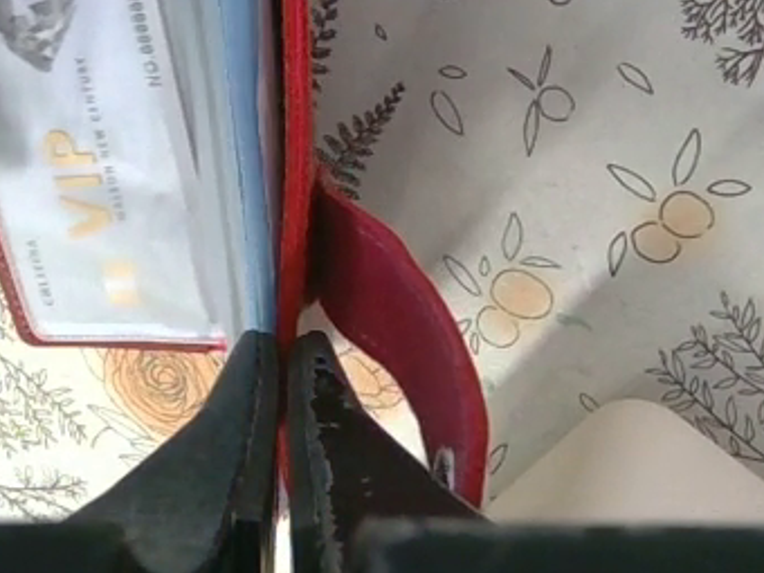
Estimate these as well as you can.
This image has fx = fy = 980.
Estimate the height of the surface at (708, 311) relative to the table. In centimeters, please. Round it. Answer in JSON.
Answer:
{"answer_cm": 0}
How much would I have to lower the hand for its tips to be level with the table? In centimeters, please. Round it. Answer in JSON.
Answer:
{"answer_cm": 6}
